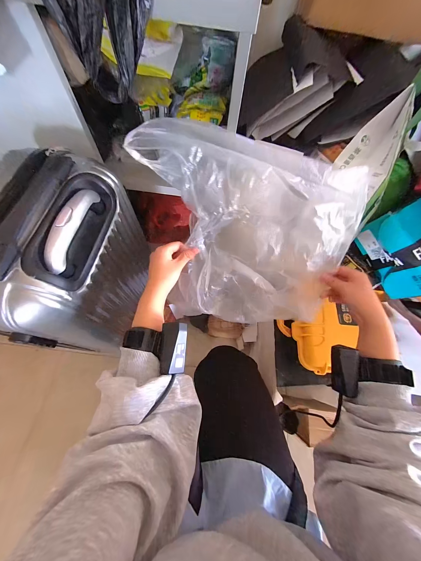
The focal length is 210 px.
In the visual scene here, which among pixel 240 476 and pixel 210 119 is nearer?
pixel 240 476

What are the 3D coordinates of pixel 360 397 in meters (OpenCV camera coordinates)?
(0.218, 0.170, 0.300)

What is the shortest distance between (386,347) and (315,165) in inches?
11.76

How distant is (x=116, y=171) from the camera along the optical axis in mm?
559

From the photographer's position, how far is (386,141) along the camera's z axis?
0.37m

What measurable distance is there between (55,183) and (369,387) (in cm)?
55.8

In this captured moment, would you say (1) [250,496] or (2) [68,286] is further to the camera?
(1) [250,496]

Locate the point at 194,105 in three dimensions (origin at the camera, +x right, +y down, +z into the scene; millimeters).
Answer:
(-39, -416, 489)

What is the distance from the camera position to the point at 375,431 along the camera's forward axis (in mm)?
268

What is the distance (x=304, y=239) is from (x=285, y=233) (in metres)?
0.04

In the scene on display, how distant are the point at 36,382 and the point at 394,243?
112.1 cm

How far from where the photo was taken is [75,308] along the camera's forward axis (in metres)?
0.32

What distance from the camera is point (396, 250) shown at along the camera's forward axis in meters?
0.47

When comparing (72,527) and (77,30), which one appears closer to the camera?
(72,527)

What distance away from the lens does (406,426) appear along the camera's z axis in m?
0.25

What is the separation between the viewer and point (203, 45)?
436mm

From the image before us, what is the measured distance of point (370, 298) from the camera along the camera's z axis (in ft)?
1.08

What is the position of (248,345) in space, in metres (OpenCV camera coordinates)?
(0.125, 0.215, 0.679)

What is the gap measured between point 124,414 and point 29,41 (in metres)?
0.52

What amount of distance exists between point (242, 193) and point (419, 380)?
88.2 cm

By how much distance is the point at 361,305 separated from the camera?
339mm

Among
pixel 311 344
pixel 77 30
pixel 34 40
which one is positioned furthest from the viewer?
pixel 311 344

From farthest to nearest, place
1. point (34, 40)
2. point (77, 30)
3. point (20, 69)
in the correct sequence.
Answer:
point (20, 69), point (34, 40), point (77, 30)
